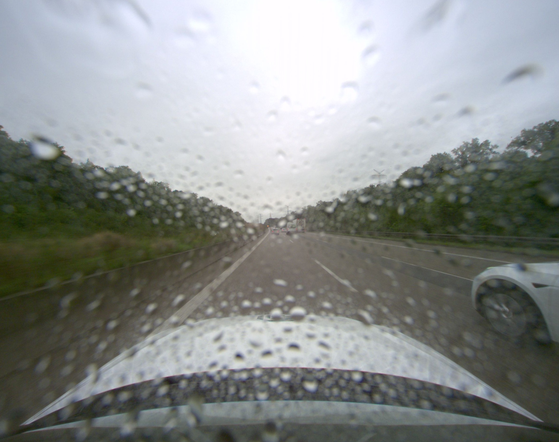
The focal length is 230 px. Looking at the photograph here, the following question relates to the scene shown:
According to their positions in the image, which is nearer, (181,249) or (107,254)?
(107,254)

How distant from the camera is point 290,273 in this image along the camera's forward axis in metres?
7.83

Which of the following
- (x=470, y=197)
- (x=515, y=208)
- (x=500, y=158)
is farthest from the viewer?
(x=500, y=158)

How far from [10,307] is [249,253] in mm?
11843

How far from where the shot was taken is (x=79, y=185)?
159ft

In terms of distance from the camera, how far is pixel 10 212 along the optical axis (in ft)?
90.3

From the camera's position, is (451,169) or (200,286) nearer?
(200,286)

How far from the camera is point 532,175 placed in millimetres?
15686

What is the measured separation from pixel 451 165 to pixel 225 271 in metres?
93.2

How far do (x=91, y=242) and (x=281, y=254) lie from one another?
31.8ft

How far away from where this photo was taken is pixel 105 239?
510cm

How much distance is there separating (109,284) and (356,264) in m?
8.17

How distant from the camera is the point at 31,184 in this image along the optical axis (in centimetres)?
3973

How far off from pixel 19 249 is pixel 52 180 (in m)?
54.8

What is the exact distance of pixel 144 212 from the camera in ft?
223

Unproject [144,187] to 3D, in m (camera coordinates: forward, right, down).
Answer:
(71.58, -42.23, -10.39)

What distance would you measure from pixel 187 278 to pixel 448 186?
91.2ft

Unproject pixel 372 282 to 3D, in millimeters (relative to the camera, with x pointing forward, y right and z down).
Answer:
(6340, 2515, 1663)

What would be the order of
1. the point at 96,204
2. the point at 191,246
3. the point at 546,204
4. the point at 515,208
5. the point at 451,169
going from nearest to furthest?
the point at 191,246, the point at 546,204, the point at 515,208, the point at 96,204, the point at 451,169

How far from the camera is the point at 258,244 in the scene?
844 inches

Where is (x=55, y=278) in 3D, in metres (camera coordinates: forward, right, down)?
(3.20, -3.20, 0.81)

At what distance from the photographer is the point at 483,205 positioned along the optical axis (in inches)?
768

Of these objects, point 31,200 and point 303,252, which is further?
point 31,200
